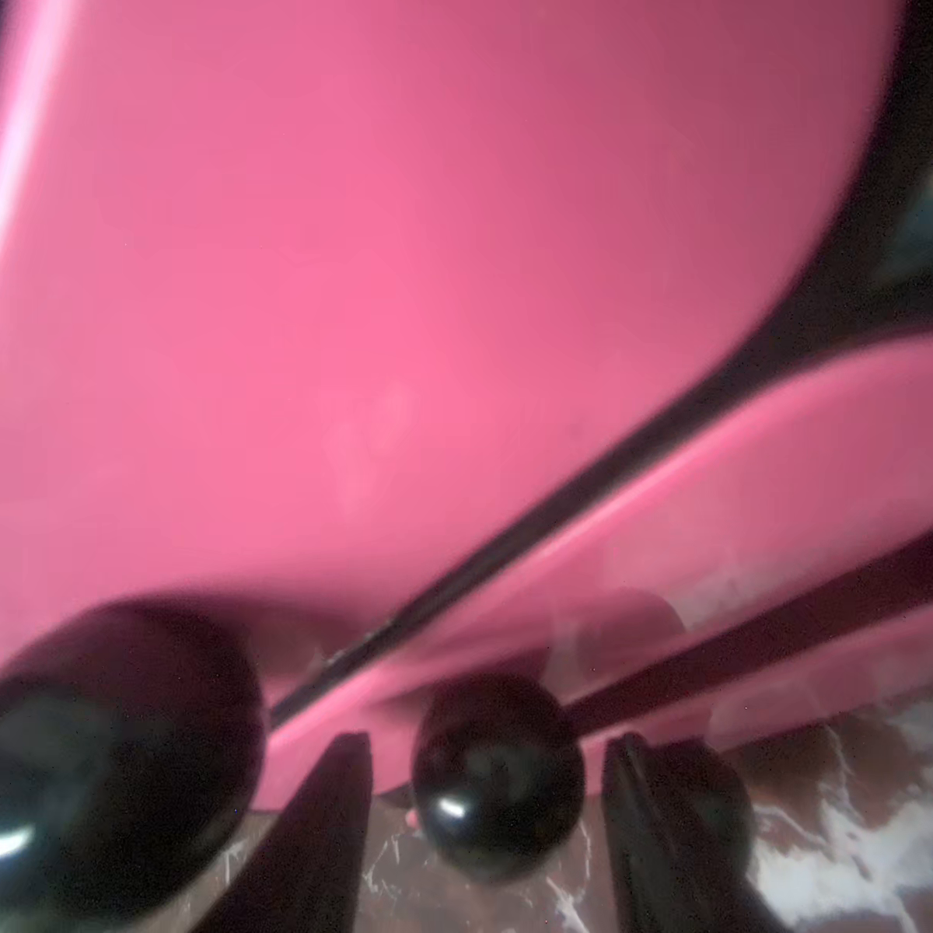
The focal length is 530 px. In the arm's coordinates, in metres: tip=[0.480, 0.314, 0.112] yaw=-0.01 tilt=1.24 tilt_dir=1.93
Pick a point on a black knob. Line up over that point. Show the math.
Black knob: at (496, 780)
Going straight down, the gripper lands at: (484, 758)
Gap right in the picture ≈ 0.008 m
Gap up in the picture ≈ -0.004 m
Picture right, in the arm's axes = (cos(yaw), sin(yaw)) = (cos(-0.01), sin(-0.01)) = (1.000, -0.010)
Picture up, in the arm's axes = (-sin(yaw), cos(yaw)) = (0.010, 1.000)
Move = gap right * picture right + gap up * picture up = 0.008 * (1.000, -0.010) + (-0.004) * (0.010, 1.000) = (0.008, -0.004) m
Target = tip + move = (0.480, 0.314) + (0.008, -0.004) = (0.488, 0.310) m
Distance to move = sqrt(0.008^2 + (-0.004)^2) = 0.009 m
Lined up already (within 0.02 m)? 0.009 < 0.02, so yes
